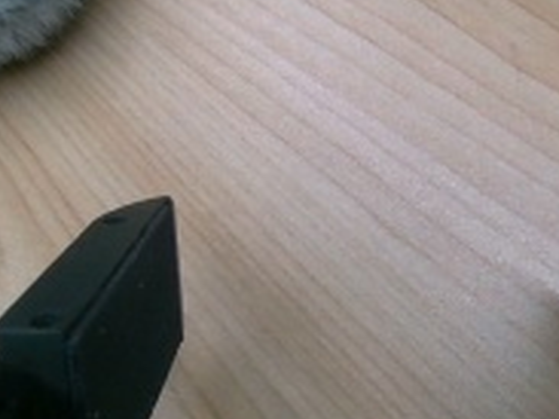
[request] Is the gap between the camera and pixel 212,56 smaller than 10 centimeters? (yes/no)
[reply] no
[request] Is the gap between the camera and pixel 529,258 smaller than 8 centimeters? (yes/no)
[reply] no
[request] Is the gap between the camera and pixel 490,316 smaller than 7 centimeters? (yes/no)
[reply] no
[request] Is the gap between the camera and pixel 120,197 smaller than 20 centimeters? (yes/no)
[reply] yes
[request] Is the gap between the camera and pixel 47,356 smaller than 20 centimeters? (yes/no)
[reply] yes
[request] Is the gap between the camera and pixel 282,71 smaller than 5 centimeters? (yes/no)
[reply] no
